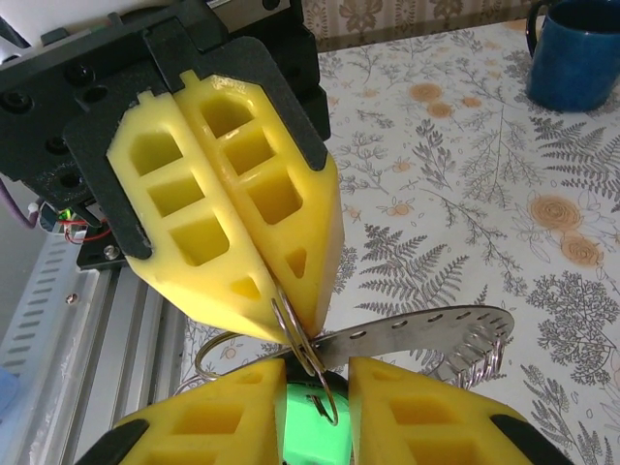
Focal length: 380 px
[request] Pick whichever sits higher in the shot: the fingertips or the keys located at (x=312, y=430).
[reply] the fingertips
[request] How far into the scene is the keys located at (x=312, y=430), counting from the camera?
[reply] ~104 millimeters
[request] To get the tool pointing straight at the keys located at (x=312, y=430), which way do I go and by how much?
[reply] left 1 millimeter, down 22 millimeters
